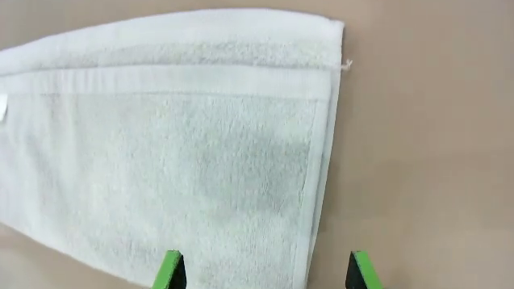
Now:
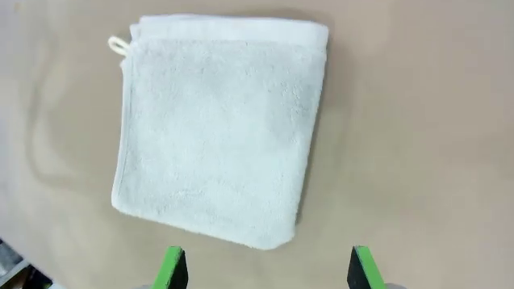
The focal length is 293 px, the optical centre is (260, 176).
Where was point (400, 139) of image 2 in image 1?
[363, 163]
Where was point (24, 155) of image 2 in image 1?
out of view
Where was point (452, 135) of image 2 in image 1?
[438, 146]
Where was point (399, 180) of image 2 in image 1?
[370, 219]
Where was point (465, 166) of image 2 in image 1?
[462, 186]
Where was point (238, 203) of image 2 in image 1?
hidden
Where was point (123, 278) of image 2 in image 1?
out of view
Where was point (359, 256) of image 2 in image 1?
on the gripper
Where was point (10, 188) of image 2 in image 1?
out of view
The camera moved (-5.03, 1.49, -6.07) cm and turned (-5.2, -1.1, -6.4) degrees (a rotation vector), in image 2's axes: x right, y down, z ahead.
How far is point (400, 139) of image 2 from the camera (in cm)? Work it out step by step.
In image 1: (363, 163)
Lens distortion: too large to triangulate
Depth ≈ 21.6 cm
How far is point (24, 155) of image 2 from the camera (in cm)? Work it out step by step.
In image 1: out of view, so can't triangulate
Depth ≈ 34.9 cm
